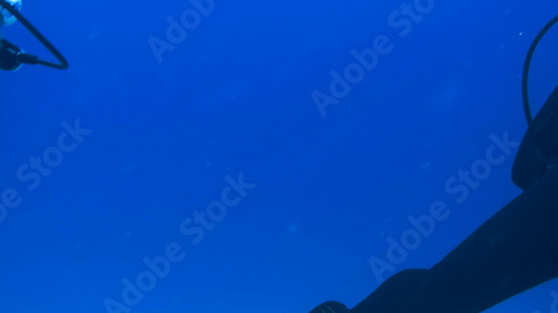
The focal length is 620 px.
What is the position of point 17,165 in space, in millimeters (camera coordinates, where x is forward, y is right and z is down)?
(54931, -22650, 868)

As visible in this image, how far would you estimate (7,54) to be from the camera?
396 centimetres

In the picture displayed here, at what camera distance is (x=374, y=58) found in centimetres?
5212

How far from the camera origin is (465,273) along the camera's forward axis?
272 centimetres

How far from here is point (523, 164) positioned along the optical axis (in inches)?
132

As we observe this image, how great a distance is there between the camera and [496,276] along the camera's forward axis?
2696mm

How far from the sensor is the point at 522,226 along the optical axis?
2.69 metres

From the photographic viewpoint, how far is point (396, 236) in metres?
50.3

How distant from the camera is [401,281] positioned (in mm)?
2898

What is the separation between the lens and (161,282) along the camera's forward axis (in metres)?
44.0
